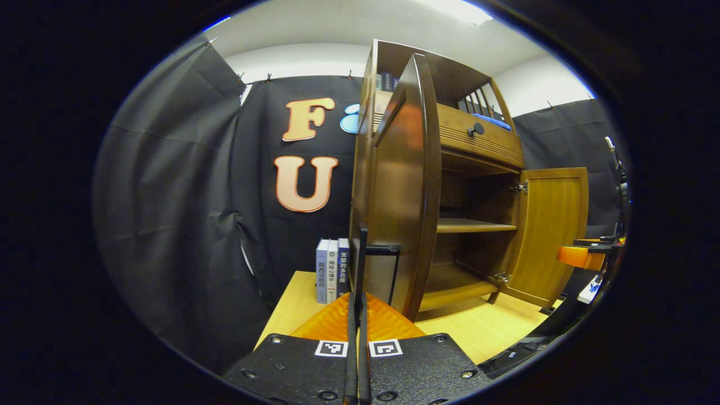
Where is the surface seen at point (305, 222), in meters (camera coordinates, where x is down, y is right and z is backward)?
(0.103, -0.285, -0.919)

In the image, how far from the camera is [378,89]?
0.575 m

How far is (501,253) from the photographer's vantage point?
534 mm

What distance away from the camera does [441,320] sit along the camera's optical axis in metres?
0.467

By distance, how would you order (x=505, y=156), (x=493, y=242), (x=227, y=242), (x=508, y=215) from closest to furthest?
(x=505, y=156), (x=508, y=215), (x=493, y=242), (x=227, y=242)

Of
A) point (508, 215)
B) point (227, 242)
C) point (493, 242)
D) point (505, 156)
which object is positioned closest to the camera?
point (505, 156)

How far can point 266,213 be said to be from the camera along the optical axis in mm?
884

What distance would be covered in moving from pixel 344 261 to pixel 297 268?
521 millimetres

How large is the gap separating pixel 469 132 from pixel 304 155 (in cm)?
75.7

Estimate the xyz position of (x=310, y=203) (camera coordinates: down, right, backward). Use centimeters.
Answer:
(-0.8, -25.0, -89.9)

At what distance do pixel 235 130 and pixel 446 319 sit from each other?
1.417m

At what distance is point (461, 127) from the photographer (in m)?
0.391

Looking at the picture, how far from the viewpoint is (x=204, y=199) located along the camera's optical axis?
607 mm

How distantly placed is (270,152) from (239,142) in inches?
8.19

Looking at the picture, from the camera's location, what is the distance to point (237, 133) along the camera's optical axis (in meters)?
0.768

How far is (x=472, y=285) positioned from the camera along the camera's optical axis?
1.880ft

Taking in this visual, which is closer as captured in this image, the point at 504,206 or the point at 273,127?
the point at 504,206

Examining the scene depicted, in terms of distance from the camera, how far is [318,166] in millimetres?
878

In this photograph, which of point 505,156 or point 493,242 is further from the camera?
point 493,242

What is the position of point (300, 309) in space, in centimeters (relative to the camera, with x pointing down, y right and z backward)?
(41.6, -20.5, -51.0)

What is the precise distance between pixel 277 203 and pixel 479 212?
1.006 m

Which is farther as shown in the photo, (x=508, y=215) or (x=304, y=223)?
(x=304, y=223)

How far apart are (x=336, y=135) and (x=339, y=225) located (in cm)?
53.4
